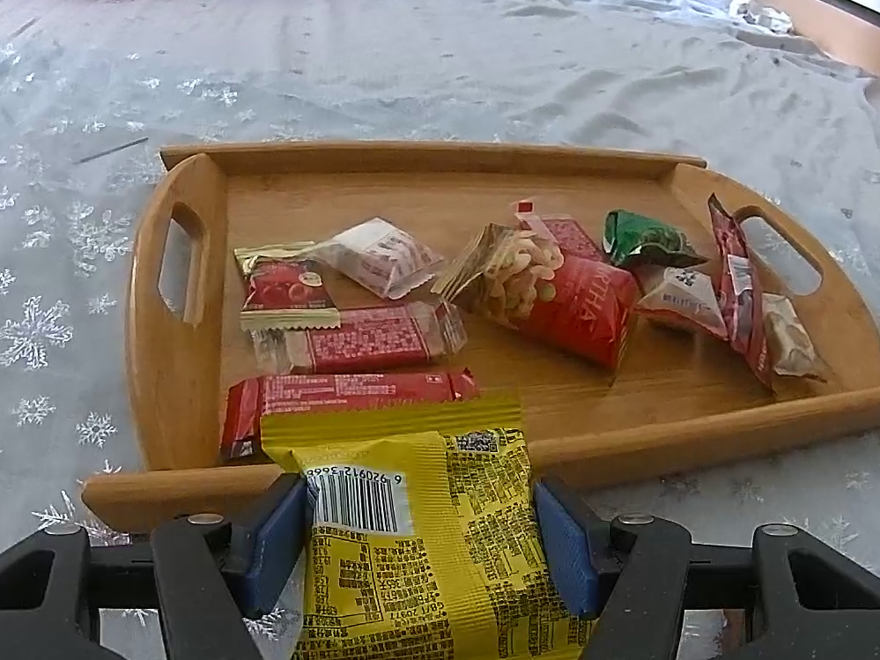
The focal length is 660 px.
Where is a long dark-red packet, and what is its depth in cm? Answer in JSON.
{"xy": [739, 293], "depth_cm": 29.1}
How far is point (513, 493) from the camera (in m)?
0.148
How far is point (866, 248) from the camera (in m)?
0.409
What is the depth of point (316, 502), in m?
0.139
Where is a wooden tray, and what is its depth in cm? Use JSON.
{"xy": [299, 194], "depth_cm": 35.9}
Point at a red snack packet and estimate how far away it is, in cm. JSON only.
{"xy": [396, 333], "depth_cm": 26.3}
